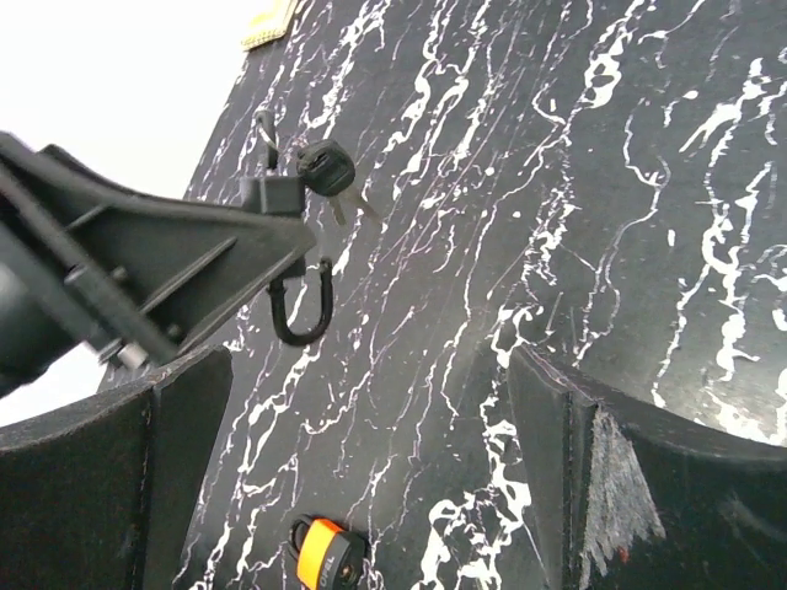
[request] If the gripper were to line up with the black-headed key at 326,166, would it shift left or right? Tell me briefly.
[reply] Left, no doubt.
[request] Forward gap along the tool axis between gripper tips and the black-headed key at 326,166, in millimetres? A rough figure will do. Tell me briefly.
[reply] 119 mm ahead.
[request] I want to know the distance between the gripper fingertips and the padlock. Use millimetres. A rough figure will do. Answer in a sentence.
[reply] The padlock is 235 mm away.
